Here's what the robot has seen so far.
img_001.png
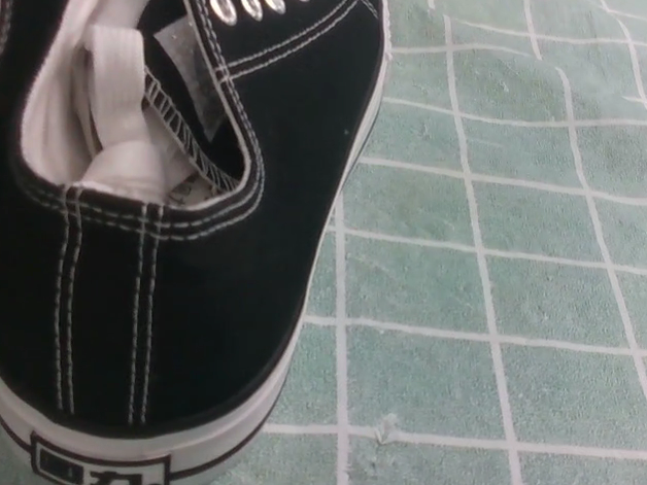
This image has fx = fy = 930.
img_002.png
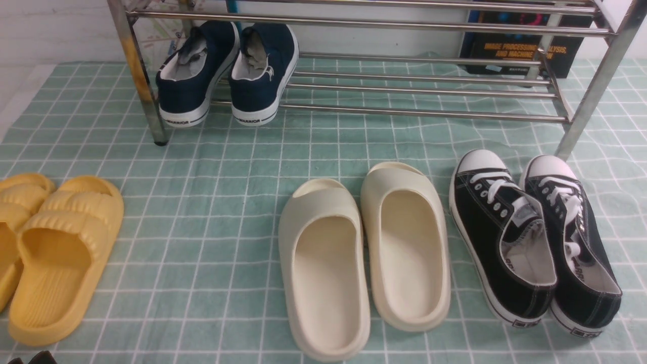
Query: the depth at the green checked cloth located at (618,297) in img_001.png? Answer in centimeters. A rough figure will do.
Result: 31
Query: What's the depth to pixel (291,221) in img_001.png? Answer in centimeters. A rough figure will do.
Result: 24
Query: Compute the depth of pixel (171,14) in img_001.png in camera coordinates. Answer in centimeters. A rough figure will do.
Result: 26
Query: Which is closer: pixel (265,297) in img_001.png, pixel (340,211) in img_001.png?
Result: pixel (265,297) in img_001.png
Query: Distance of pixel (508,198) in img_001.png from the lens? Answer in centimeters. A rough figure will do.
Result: 34
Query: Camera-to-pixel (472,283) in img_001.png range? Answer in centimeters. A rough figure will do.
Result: 30
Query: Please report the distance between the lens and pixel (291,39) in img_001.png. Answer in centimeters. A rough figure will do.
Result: 28
